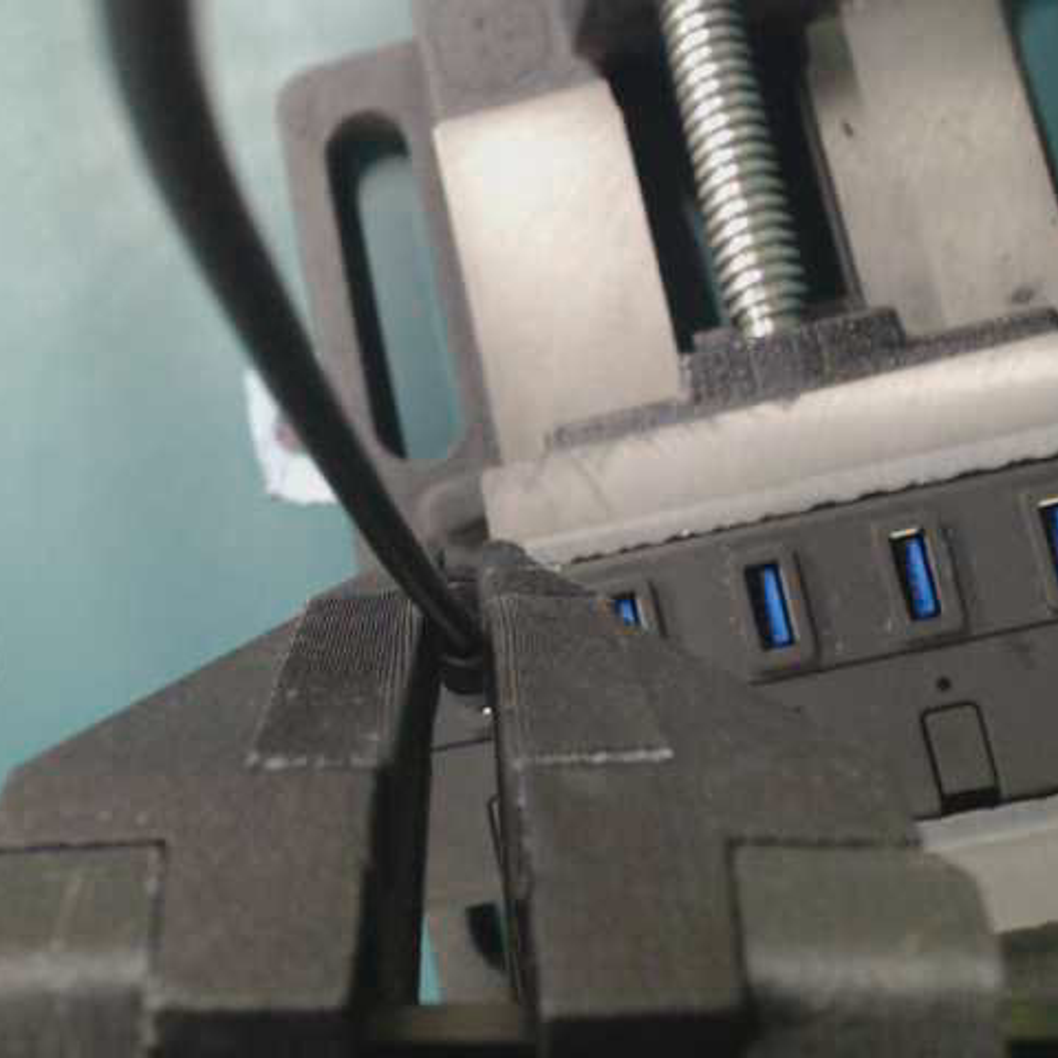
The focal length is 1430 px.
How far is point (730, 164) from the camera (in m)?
0.228
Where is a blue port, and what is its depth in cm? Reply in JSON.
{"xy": [763, 578], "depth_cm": 20.7}
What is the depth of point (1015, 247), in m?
0.234
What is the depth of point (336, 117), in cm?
27.9
